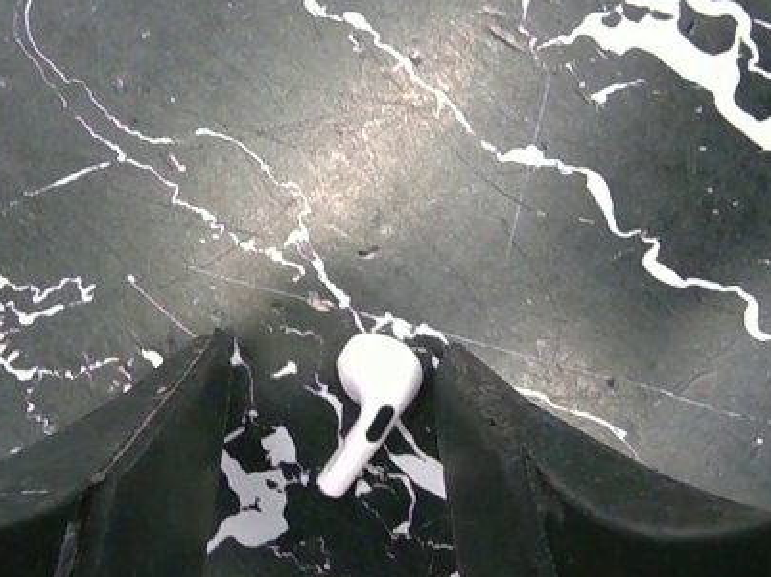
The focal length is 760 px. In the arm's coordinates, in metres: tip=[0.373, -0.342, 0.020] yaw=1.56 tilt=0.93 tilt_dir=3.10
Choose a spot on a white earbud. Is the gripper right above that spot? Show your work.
White earbud: at (378, 369)
Spot straight below the gripper: (327, 358)
Error right in the image ≈ 0.010 m
Error up in the image ≈ -0.001 m
Image right, in the arm's axes = (cos(yaw), sin(yaw)) = (cos(1.56), sin(1.56)) = (0.011, 1.000)
Image up, in the arm's axes = (-sin(yaw), cos(yaw)) = (-1.000, 0.011)
Move = error right × image right + error up × image up = 0.010 × (0.011, 1.000) + (-0.001) × (-1.000, 0.011) = (0.001, 0.010) m
Goal = tip + move = (0.373, -0.342) + (0.001, 0.010) = (0.374, -0.332) m
Distance to move = √(0.001² + 0.010²) = 0.010 m
Lined up (within 0.02 m)? 0.010 < 0.02, so yes
